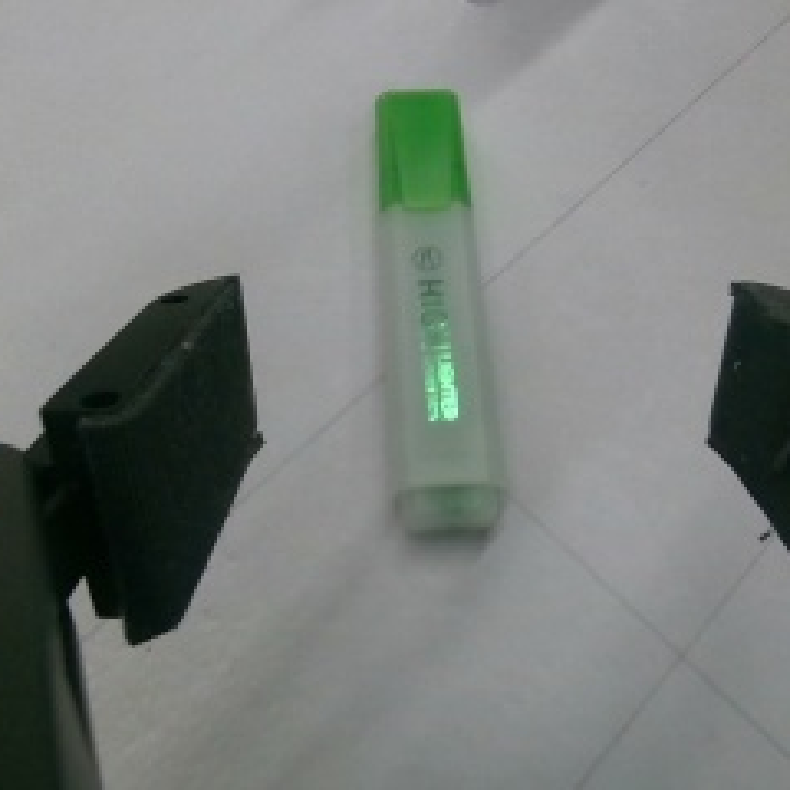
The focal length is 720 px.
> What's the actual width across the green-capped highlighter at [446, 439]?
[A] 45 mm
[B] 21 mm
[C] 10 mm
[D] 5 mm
[B] 21 mm
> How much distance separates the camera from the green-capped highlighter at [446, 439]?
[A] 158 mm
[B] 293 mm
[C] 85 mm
[A] 158 mm
